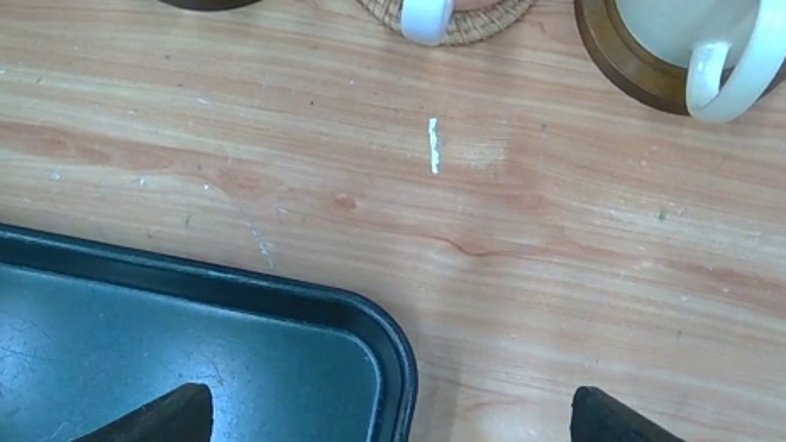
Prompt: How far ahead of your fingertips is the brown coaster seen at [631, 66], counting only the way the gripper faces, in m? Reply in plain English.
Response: The forward offset of the brown coaster seen at [631, 66] from the gripper's fingertips along the gripper's axis is 0.193 m.

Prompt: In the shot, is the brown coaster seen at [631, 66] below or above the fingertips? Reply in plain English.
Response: In the shot, the brown coaster seen at [631, 66] is above the fingertips.

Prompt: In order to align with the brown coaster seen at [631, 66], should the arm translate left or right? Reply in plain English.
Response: Horizontally, the brown coaster seen at [631, 66] is offset from the gripper to the right.

